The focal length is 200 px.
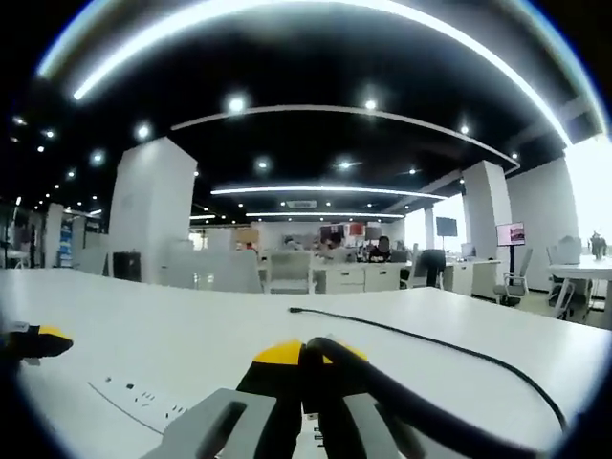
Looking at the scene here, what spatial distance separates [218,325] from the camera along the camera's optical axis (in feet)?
1.174

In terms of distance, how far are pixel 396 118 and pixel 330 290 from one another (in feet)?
7.556

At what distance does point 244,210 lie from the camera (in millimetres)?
4915

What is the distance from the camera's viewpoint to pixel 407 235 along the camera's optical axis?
212.79 inches

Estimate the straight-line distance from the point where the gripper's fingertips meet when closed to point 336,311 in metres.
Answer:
0.388

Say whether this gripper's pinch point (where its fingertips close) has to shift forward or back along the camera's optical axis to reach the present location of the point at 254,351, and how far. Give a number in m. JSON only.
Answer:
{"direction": "forward", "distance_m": 0.139}

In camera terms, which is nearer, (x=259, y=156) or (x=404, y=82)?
(x=404, y=82)

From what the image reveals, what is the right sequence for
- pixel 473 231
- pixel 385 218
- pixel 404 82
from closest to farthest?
pixel 404 82 → pixel 473 231 → pixel 385 218

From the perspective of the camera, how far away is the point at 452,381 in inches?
5.73

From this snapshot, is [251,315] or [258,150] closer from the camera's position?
[251,315]

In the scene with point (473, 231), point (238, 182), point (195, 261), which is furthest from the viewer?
point (238, 182)

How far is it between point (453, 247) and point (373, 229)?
2.573 m

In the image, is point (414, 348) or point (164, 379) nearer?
point (164, 379)

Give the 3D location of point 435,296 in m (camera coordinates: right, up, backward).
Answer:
(0.420, -0.181, -0.560)

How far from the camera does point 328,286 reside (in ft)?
6.609

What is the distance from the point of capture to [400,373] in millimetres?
192

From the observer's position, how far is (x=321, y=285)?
2.090 m

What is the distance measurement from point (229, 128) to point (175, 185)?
4.137 ft

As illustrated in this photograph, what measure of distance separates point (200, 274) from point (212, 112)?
2618mm

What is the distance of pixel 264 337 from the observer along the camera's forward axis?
0.324m

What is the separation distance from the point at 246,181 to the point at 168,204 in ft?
8.977

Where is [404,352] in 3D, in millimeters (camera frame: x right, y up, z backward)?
(143, -164, -244)

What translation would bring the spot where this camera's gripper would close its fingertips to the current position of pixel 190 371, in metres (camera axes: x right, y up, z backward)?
(-0.158, -0.106, -0.055)

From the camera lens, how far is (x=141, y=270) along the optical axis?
1.867m

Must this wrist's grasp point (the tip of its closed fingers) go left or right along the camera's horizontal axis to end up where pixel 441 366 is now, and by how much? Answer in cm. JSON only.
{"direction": "right", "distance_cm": 16.1}

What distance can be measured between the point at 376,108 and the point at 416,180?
9.459 feet

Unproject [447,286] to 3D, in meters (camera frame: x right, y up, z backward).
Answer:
(1.752, -0.558, -2.091)
